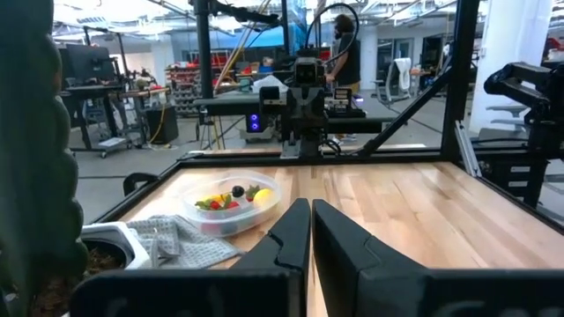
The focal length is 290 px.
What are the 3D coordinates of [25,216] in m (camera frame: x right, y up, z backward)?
(-0.158, -0.032, -0.172)

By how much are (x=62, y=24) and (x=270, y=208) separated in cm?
524.3

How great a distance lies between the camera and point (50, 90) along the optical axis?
17.0 centimetres

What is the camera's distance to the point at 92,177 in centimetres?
289.6

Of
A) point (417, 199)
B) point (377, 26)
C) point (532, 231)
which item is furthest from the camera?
point (377, 26)

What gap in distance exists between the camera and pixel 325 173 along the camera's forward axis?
727 mm

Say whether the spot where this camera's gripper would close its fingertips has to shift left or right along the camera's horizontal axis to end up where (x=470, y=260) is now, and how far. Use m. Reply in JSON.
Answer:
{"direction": "right", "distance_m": 0.246}

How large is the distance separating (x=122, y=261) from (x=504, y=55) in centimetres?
422.8

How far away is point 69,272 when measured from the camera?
20.2 centimetres

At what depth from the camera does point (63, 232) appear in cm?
19.3

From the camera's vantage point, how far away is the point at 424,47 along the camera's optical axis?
13.696 feet

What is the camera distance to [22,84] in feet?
0.52

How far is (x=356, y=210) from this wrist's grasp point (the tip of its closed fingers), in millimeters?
450

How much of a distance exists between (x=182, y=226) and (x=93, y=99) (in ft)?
13.75

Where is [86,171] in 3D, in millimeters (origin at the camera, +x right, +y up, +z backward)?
(-2147, -90, -3068)

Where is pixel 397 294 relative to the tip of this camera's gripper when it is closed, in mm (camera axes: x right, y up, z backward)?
(7, 0, 67)

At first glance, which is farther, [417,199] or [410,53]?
[410,53]

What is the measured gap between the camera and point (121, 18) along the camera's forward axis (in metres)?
4.26

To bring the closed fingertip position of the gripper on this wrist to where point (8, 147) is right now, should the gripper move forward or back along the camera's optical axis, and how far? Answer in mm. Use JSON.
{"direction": "forward", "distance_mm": 49}

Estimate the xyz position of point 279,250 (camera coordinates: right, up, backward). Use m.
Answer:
(-0.001, -0.020, -0.066)

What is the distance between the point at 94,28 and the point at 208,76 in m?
4.21

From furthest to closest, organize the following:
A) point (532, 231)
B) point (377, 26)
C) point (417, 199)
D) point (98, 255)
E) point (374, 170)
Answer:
point (377, 26)
point (374, 170)
point (417, 199)
point (532, 231)
point (98, 255)

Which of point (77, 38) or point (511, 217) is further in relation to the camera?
point (77, 38)

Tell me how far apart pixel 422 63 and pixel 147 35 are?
167.23 inches

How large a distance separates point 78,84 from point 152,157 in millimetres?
1482

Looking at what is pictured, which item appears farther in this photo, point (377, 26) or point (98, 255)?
point (377, 26)

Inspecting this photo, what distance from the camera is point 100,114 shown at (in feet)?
13.15
